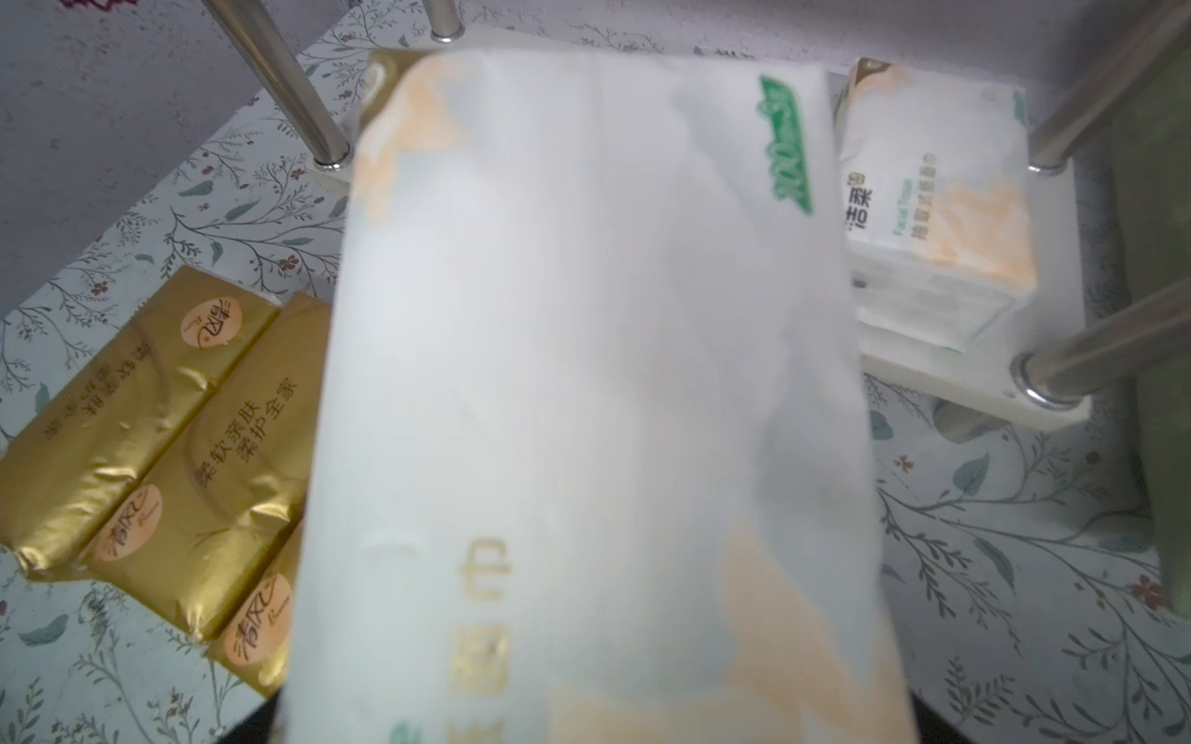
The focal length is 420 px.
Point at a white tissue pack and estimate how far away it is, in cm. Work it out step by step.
Location: (932, 132)
Endpoints: (927, 72), (946, 346)
Span in pixels = √((946 - 927)² + (346 - 72)²) = 275 px
Physical span ≈ 13.9 cm
Depth = focal length · physical span / span in pixels = 420 · 13.9 / 275 = 21.2 cm
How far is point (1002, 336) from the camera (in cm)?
22.1
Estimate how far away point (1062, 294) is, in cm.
23.0
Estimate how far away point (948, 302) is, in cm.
19.2
